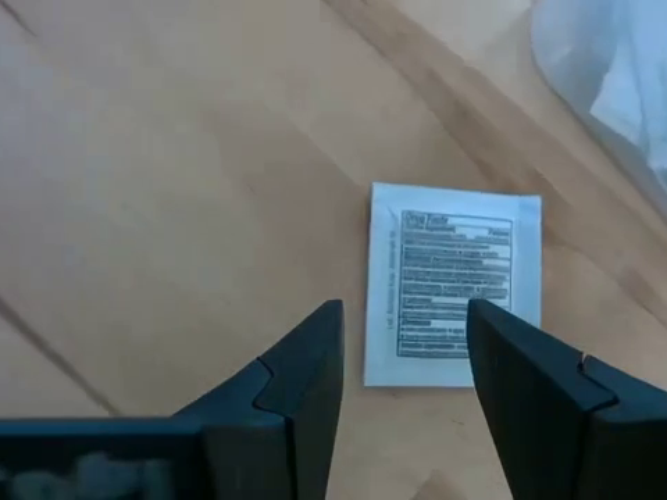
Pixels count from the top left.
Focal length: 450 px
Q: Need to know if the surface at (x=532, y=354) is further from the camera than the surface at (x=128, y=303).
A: No.
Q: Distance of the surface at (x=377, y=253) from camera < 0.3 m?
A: Yes.
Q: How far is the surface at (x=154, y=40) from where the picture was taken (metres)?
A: Approx. 0.127 m.
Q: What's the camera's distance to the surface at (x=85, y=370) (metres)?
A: Approx. 0.117 m.
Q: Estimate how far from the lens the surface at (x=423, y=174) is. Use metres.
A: Approx. 0.131 m.
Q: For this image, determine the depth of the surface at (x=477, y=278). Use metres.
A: Approx. 0.128 m.
